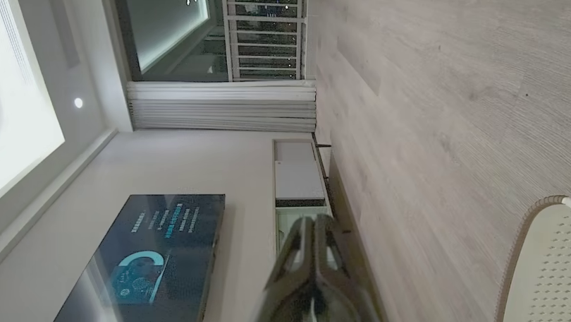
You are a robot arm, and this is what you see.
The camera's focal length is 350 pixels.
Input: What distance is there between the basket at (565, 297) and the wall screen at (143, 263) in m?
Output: 2.10 meters
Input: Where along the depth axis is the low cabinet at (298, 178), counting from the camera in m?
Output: 2.47 meters
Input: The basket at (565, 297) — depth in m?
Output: 0.46 meters
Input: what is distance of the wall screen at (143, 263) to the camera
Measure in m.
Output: 2.12 meters
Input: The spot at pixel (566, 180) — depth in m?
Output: 0.56 meters
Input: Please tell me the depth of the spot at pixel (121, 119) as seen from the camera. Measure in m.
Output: 4.26 meters
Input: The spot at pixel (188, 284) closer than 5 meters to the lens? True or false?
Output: True
